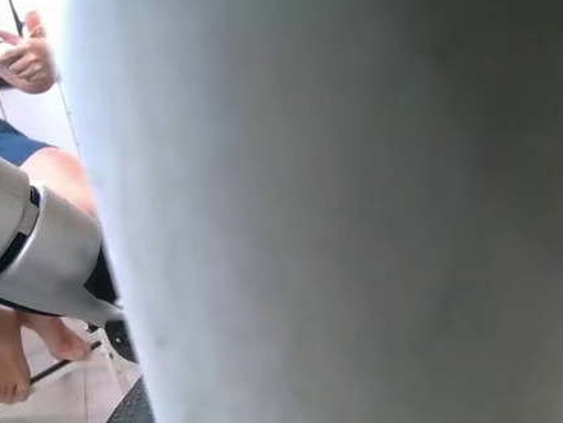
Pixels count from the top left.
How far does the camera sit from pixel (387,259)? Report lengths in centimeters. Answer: 4.8
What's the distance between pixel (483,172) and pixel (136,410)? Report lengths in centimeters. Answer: 5.4
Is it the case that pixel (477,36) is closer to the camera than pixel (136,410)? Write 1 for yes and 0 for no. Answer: 1
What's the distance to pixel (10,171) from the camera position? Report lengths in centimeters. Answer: 27.0
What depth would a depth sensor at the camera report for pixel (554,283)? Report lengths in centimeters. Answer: 4.9
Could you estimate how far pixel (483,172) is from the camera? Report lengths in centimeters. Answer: 4.6
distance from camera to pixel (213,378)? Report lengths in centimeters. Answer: 5.6
